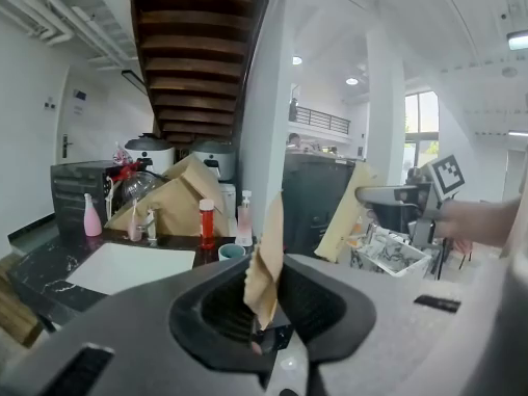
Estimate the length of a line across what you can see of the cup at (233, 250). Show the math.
Physical size ≈ 8.4 cm
Edge pixels: (218, 253), (244, 248)
Size in the image = √((244 − 218)² + (253 − 248)²) = 26 px
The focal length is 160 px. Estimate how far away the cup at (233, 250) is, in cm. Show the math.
Distance = focal length × physical size ÷ size in the image = 160 × 8.4 ÷ 26 = 51.7 cm
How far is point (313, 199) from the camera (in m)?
1.185
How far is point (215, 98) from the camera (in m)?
2.120
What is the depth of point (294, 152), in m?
1.221
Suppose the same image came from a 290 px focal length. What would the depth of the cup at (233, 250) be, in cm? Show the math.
Distance = focal length × physical size ÷ size in the image = 290 × 8.4 ÷ 26 = 93.7 cm
